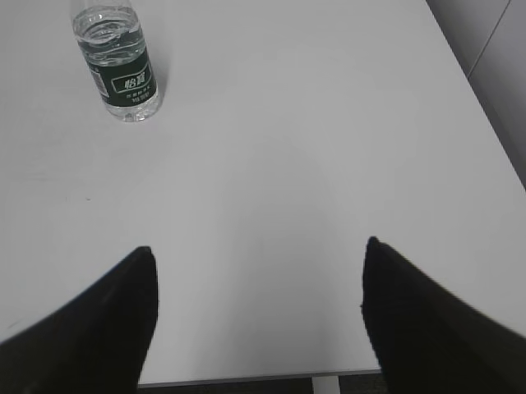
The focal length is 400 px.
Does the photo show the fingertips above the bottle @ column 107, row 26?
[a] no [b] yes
a
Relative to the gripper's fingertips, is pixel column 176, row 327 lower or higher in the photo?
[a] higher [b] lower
b
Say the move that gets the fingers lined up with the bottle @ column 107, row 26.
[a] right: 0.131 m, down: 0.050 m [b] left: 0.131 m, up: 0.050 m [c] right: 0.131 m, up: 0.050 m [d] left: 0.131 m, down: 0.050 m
b
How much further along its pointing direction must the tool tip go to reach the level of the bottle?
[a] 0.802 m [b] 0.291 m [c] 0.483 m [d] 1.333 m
b
